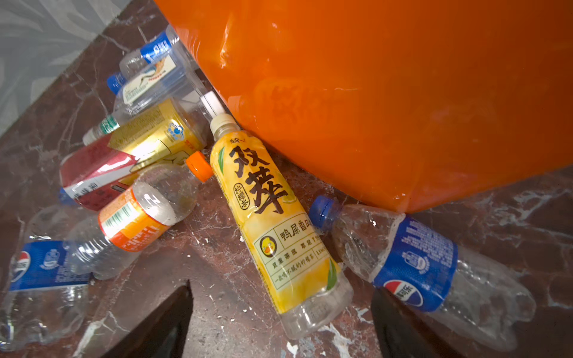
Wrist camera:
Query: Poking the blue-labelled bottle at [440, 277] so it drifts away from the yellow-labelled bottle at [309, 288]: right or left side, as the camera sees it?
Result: left
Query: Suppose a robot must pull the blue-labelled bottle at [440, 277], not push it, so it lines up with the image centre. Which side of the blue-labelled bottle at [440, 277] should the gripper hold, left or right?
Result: left
